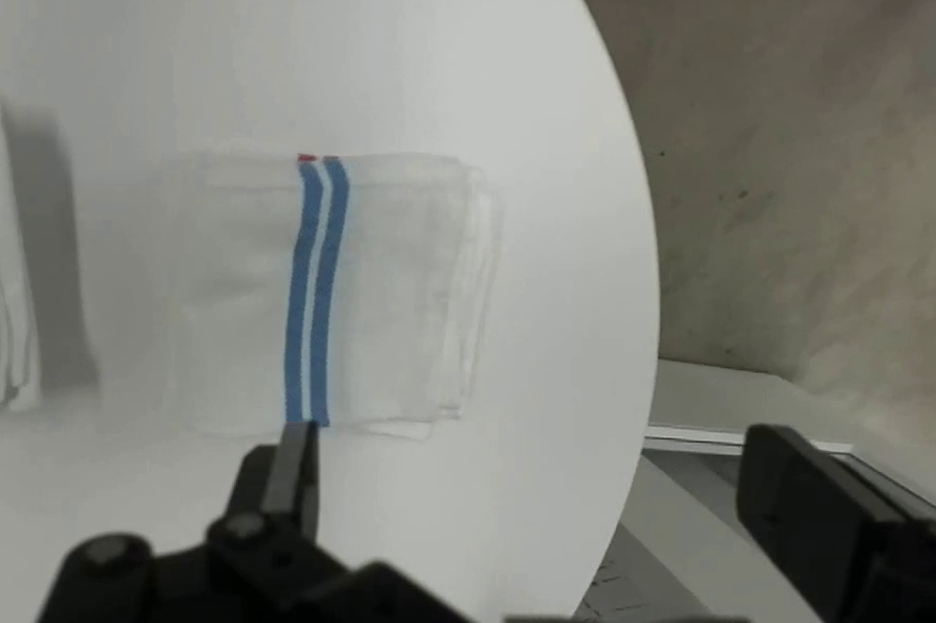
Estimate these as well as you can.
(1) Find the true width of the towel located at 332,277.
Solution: Edge to edge, the towel located at 332,277 spans 175 mm.
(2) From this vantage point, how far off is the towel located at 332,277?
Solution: The towel located at 332,277 is at a depth of 395 mm.
